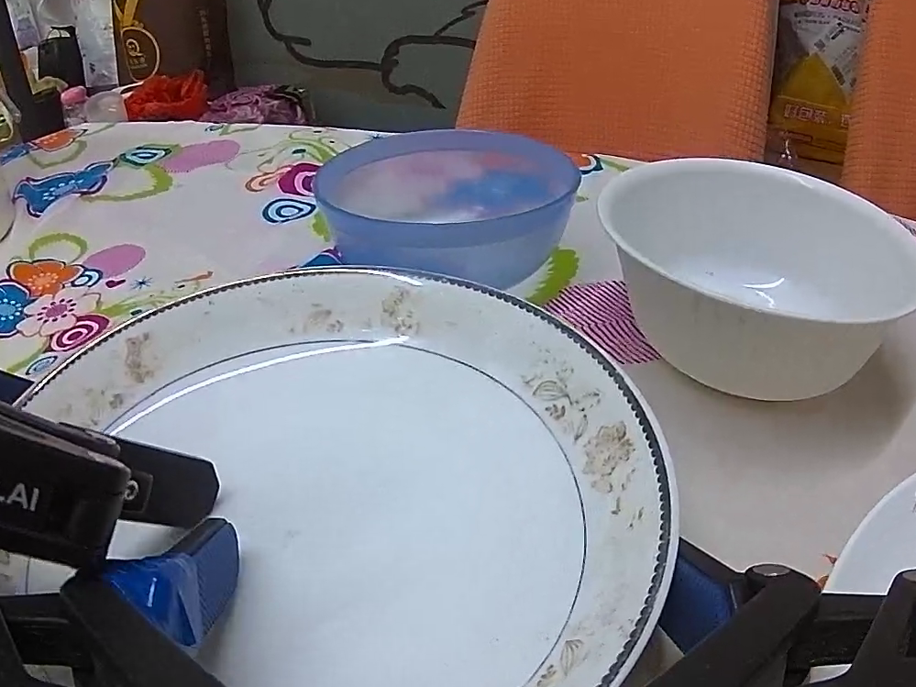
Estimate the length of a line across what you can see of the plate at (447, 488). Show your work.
Physical size ≈ 10.4 cm
Edges: (227, 611), (599, 351)
Size in pixels = √((599 − 227)² + (611 − 351)²) = 454 px
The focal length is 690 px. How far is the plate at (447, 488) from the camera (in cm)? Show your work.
Distance from the camera = focal length × physical size / size in pixels = 690 × 10.4 / 454 = 15.8 cm
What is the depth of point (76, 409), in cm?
17.0
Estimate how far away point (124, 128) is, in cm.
49.8
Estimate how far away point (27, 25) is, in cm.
172.7
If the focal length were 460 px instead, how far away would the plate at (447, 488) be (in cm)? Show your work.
Distance from the camera = focal length × physical size / size in pixels = 460 × 10.4 / 454 = 10.5 cm
